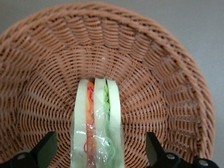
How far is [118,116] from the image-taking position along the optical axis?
6.78 inches

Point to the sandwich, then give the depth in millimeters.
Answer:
(97, 127), 164 millimeters

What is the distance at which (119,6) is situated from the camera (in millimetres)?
214

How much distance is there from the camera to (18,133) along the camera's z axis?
22.3cm

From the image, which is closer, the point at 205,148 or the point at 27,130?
the point at 205,148

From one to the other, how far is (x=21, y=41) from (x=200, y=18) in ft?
0.78

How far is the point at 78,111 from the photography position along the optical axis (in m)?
0.17

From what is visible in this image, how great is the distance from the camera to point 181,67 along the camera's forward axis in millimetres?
163

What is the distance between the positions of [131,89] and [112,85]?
0.114 ft

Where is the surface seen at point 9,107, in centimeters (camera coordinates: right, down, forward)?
(-14.4, 3.3, 21.3)

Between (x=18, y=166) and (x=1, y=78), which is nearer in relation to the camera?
(x=18, y=166)

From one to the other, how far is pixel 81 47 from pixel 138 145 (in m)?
0.16

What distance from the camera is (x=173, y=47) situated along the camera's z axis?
16.2 cm

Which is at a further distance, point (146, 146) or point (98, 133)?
point (98, 133)

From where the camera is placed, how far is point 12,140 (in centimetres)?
21.7

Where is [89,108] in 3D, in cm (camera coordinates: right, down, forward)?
(-2.5, 2.7, 16.9)

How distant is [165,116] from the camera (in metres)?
0.21

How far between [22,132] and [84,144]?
4.66 inches
